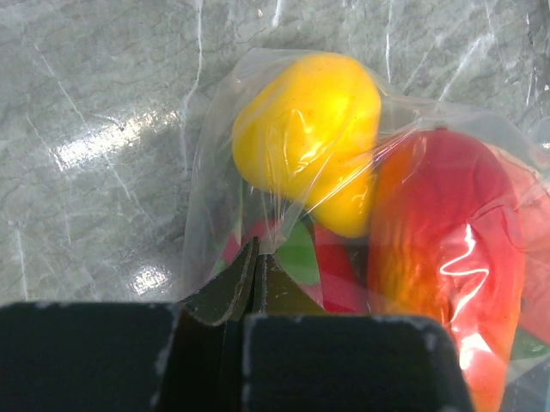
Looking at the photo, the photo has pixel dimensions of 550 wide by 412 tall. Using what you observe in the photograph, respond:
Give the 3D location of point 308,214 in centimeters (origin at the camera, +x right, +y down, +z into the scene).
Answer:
(1.6, 0.3, 14.9)

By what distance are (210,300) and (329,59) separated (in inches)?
4.69

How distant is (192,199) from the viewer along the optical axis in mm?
204

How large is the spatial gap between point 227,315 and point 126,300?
0.16 meters

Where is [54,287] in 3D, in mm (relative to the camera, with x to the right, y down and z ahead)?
(-126, 46, 191)

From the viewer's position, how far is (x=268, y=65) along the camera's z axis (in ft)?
0.65

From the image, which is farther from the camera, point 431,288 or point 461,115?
point 461,115

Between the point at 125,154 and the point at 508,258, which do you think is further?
the point at 125,154

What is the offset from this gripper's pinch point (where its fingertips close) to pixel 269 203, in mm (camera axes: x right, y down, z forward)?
(4, -20, 1)

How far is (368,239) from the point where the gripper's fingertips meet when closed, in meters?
0.05

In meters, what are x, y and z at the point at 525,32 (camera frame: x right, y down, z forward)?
(0.190, -0.133, 0.252)

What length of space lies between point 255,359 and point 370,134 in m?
0.13

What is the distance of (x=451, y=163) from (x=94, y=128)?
0.18 m

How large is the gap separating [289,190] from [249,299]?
67 mm

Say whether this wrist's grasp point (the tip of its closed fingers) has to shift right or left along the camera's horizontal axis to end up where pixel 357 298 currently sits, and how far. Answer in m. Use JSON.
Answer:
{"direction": "right", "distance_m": 0.041}

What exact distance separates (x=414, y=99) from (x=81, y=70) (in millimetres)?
210

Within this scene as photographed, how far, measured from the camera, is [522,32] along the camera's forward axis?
252 millimetres

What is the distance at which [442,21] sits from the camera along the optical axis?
0.23 meters

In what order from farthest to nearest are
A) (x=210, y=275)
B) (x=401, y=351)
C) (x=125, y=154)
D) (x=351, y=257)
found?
(x=210, y=275)
(x=125, y=154)
(x=351, y=257)
(x=401, y=351)

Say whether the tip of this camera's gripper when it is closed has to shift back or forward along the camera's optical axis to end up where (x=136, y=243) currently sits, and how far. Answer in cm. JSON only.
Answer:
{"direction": "forward", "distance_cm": 5.0}

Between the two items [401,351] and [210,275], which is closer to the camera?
[401,351]

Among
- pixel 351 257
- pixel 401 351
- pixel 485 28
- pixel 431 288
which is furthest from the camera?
pixel 485 28

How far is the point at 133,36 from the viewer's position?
0.589ft

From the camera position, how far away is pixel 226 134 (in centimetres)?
20.3

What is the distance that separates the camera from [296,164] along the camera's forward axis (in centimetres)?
14.0

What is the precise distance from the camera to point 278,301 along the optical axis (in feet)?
0.27

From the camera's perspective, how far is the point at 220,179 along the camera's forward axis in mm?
205
